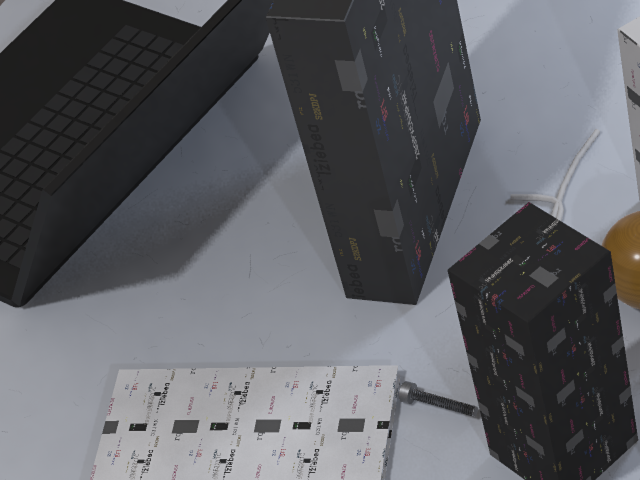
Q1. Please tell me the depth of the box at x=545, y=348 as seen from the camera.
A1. 1.27 m

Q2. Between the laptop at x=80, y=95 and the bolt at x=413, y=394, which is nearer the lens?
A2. the bolt

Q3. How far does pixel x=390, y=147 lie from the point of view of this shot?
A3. 1.44 m

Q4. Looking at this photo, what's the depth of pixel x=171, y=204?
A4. 1.66 m

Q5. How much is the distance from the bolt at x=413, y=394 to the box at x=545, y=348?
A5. 0.21 m

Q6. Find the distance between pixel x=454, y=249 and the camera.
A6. 1.56 m

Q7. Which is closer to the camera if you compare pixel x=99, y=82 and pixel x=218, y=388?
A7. pixel x=218, y=388

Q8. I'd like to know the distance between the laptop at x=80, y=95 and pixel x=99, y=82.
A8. 0.02 m

